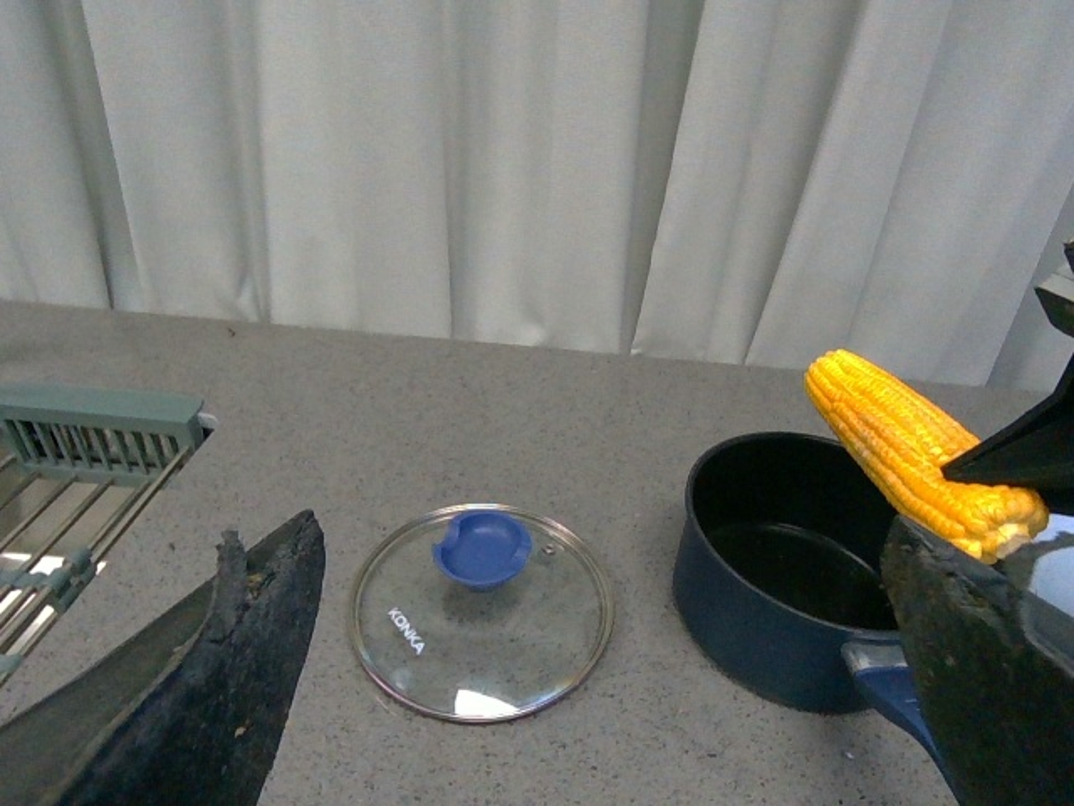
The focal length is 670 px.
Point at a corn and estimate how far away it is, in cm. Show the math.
Pixel: (896, 432)
Endpoints: (814, 361), (1016, 546)
Span in the image = √((1016 − 814)² + (546 − 361)²) = 274 px
Real span ≈ 12.4 cm
Distance from the camera = focal length × real span ÷ span in the image = 670 × 12.4 ÷ 274 = 30.3 cm
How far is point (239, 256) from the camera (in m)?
0.720
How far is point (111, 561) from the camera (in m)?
0.457
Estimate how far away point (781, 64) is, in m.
0.576
